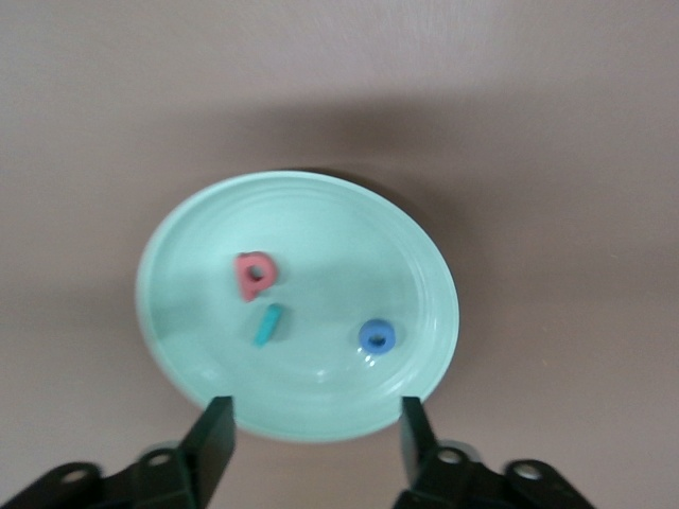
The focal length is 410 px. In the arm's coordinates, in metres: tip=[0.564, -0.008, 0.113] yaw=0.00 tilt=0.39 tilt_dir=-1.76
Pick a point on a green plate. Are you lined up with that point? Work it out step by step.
Green plate: pixel (354, 260)
Going straight down, the gripper lands at: (339, 276)
Offset right in the image ≈ 0.010 m
Offset up in the image ≈ 0.012 m
Image right, in the arm's axes = (cos(yaw), sin(yaw)) = (cos(0.00), sin(0.00)) = (1.000, 0.000)
Image up, in the arm's axes = (-sin(yaw), cos(yaw)) = (0.000, 1.000)
Move = offset right · image right + offset up · image up = 0.010 · (1.000, 0.000) + 0.012 · (0.000, 1.000) = (0.010, 0.012) m
Goal = tip + move = (0.564, -0.008) + (0.010, 0.012) = (0.574, 0.004) m
Distance to move = √(0.010² + 0.012²) = 0.016 m
Lined up (within 0.02 m)? 0.016 < 0.02, so yes
